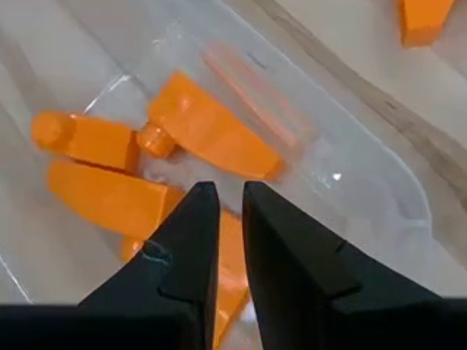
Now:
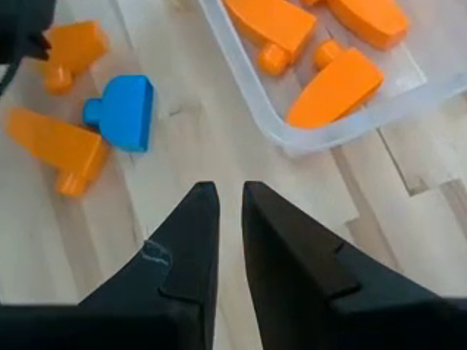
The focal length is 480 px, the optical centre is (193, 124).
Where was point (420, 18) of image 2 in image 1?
[302, 123]
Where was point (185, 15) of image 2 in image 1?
[37, 213]
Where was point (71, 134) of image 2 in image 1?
out of view
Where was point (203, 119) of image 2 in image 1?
hidden
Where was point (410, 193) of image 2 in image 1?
out of view
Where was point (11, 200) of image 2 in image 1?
out of view
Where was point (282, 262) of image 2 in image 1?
on the gripper
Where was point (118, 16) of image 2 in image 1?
out of view
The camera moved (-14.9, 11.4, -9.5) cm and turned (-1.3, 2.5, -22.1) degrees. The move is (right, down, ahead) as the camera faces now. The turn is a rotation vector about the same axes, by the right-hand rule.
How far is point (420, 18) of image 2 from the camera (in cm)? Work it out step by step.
In image 1: (302, 123)
Lens distortion: small
Without the rotation = (302, 123) rotated by (1.3, -2.5, 22.1) degrees = (275, 149)
Disparity in x = 275 − 420 = -145 px
Pixels from centre = 275 − 193 = 82 px
Depth = (focal length × move right − pixels from centre × move ahead) ÷ disparity = (480 × (-14.9) − 82 × (-9.5)) ÷ (-145) = (-7152 − (-779)) ÷ (-145) = -6373 ÷ (-145) = 44.0 cm
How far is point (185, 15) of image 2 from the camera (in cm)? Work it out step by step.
In image 1: (37, 213)
Lens distortion: small
Without the rotation = (37, 213) rotated by (1.3, -2.5, 22.1) degrees = (-6, 133)
Disparity in x = -6 − 185 = -191 px
Pixels from centre = -6 − 193 = -199 px
Depth = (focal length × move right − pixels from centre × move ahead) ÷ disparity = (480 × (-14.9) − (-199) × (-9.5)) ÷ (-191) = (-7152 − 1890.5) ÷ (-191) = -9042.5 ÷ (-191) = 47.3 cm
